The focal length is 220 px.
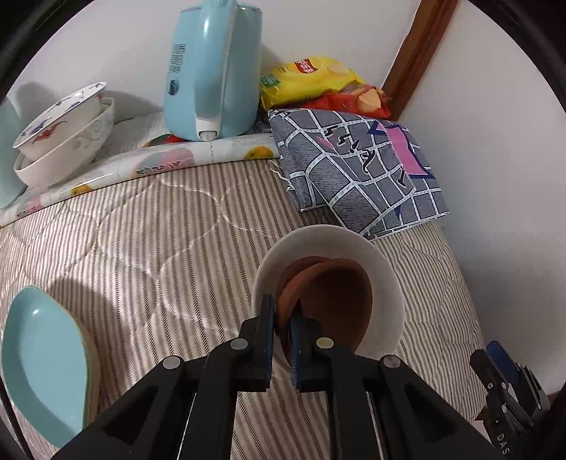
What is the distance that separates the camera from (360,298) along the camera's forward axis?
133 millimetres

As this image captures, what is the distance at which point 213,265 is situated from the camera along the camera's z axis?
0.198 m

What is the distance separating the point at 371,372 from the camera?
0.215ft

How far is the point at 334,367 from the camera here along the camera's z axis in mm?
64

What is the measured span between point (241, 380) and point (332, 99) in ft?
1.243

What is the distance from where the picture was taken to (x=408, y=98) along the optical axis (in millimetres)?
381

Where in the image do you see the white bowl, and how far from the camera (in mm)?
(386,280), 167 mm

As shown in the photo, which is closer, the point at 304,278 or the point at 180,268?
the point at 304,278

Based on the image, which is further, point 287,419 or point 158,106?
point 158,106

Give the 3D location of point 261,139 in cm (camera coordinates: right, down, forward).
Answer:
(-2.2, -13.8, 25.7)

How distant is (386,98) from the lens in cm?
29.3

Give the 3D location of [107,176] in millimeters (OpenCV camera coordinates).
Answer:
(-213, -86, 197)

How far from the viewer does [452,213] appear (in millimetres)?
371

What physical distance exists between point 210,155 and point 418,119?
489 mm

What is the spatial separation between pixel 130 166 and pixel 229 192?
133 millimetres

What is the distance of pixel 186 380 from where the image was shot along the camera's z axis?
0.062 m

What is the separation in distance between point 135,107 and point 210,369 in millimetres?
449

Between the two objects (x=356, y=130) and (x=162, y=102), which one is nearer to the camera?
(x=356, y=130)
